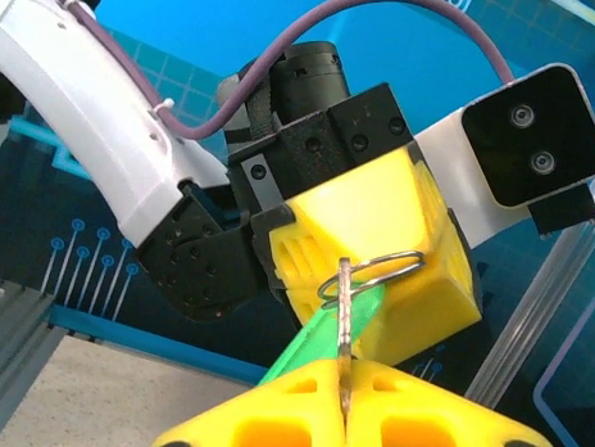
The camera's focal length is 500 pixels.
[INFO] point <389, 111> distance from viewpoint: 18 centimetres.
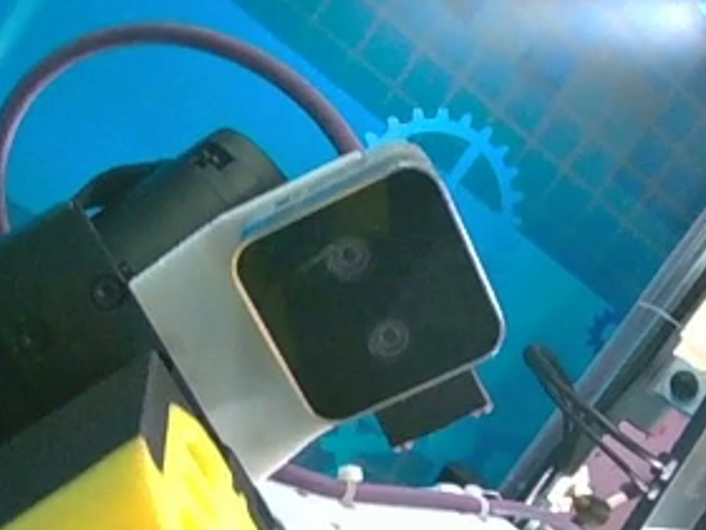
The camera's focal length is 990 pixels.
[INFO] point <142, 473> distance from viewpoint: 12 centimetres.
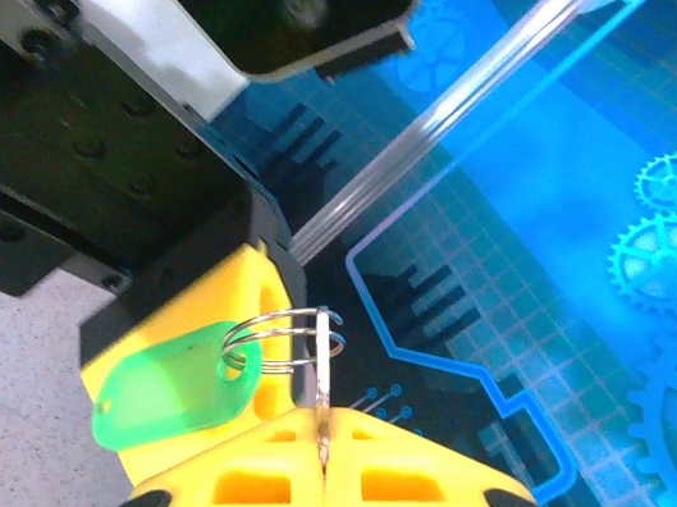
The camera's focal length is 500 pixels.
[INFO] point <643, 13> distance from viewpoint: 73 centimetres.
